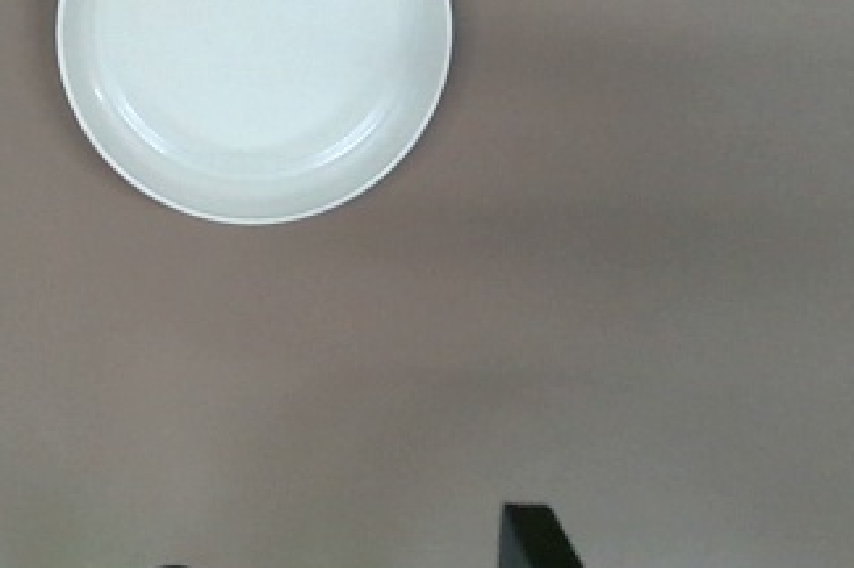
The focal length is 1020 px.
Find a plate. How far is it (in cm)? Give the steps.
Position in the image: (256, 6)
Opposite edges: (59, 30), (450, 30)
Size in the image = 450 − 59 = 391 px
True size ≈ 19.7 cm
Distance = focal length × true size ÷ size in the image = 1020 × 19.7 ÷ 391 = 51.4 cm
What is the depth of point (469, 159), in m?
0.565
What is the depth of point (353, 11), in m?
0.527
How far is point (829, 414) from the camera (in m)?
0.644
